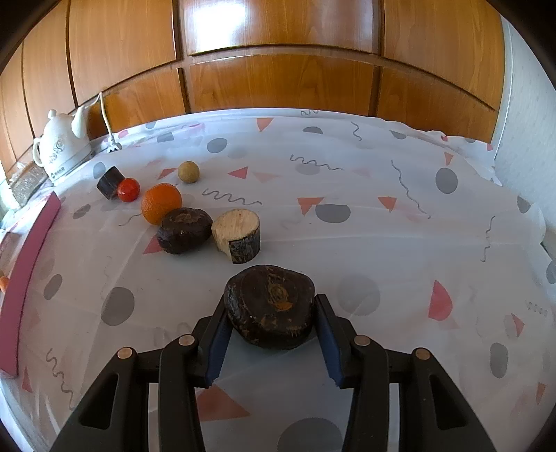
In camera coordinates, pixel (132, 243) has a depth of 6.3 inches.
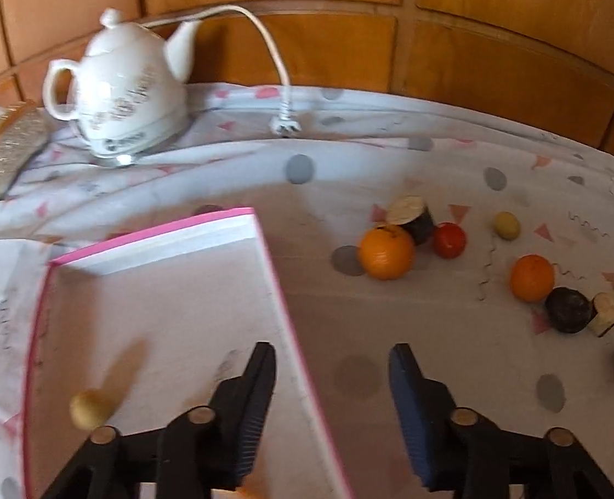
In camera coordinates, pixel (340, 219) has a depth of 11.4 inches.
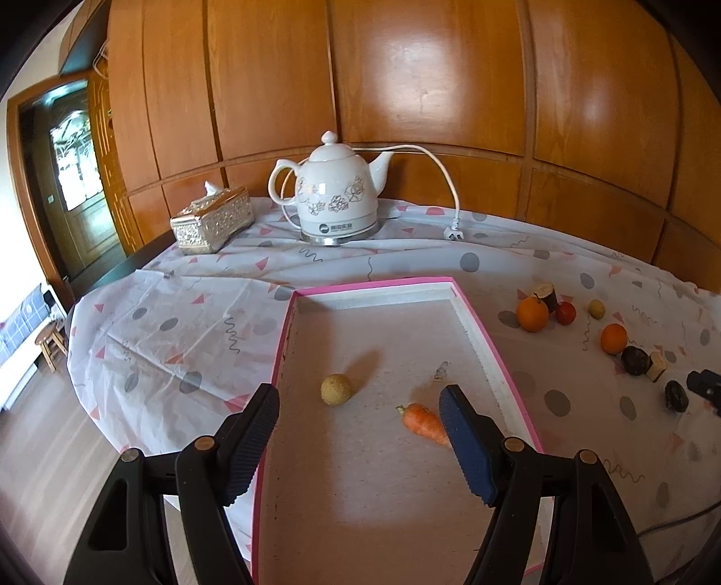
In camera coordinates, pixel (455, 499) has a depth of 5.9 inches.
